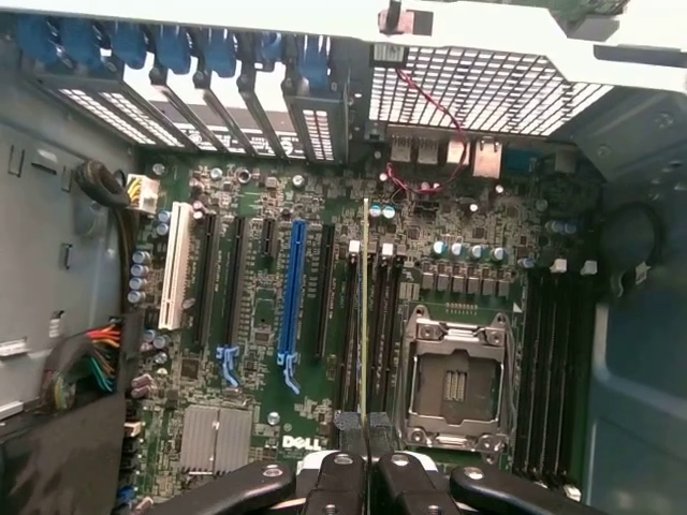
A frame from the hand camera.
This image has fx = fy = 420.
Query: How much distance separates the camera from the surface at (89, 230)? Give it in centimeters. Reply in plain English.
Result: The distance from the camera to the surface at (89, 230) is 25.4cm.
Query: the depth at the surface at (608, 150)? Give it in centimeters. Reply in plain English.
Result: From where the picture was taken, the surface at (608, 150) is about 22.7cm away.
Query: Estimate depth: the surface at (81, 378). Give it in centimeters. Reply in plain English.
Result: The surface at (81, 378) has a depth from the camera of 26.4cm.
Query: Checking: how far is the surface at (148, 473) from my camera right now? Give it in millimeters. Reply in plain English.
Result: In this image, the depth of the surface at (148, 473) is roughly 290mm.
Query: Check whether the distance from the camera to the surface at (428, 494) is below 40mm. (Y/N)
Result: N
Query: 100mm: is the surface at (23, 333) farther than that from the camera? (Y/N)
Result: Y
